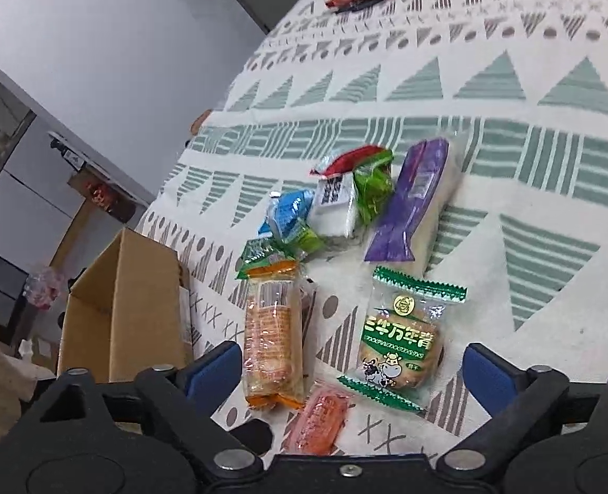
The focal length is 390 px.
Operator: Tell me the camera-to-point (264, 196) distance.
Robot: 0.444 metres
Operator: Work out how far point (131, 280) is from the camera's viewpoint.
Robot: 0.368 metres
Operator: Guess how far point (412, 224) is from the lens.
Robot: 0.253 metres
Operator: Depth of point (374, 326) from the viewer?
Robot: 0.233 metres
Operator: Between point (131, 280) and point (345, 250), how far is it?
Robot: 0.216 metres
